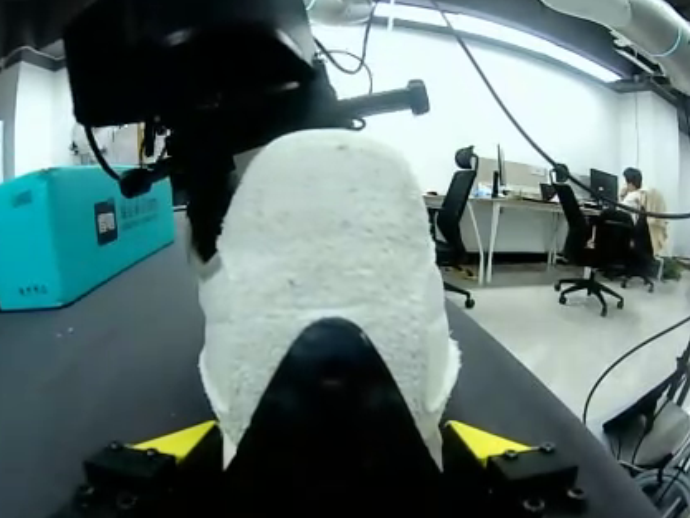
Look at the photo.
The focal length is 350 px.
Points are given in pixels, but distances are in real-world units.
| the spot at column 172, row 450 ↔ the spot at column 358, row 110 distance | 14 centimetres |
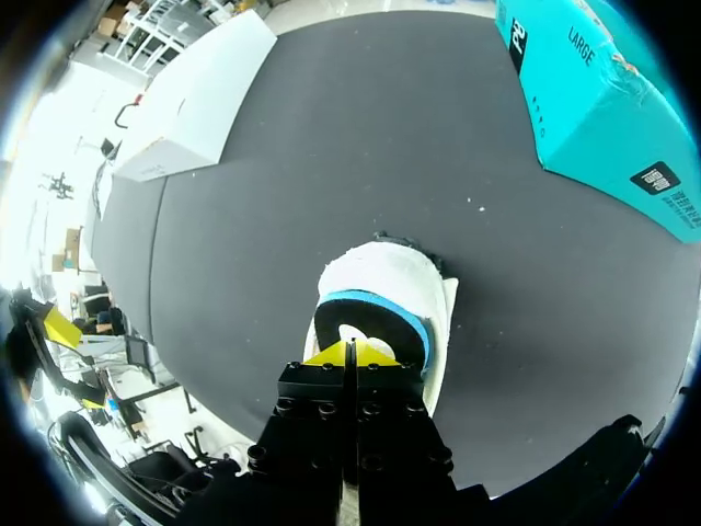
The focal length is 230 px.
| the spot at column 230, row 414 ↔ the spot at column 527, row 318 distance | 39 centimetres |
